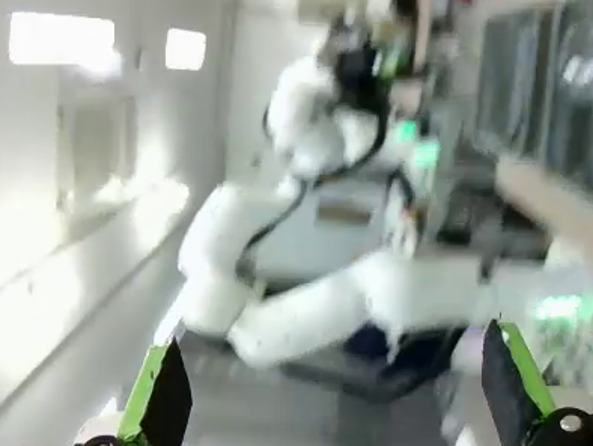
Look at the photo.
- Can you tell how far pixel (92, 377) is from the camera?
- Maybe 342.2 cm.
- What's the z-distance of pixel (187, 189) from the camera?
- Approximately 524.2 cm.
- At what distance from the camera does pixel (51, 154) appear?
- Close to 267.4 cm.
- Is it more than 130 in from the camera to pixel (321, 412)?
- yes
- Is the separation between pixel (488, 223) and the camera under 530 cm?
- yes
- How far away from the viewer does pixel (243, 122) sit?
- Estimated at 644.6 cm.
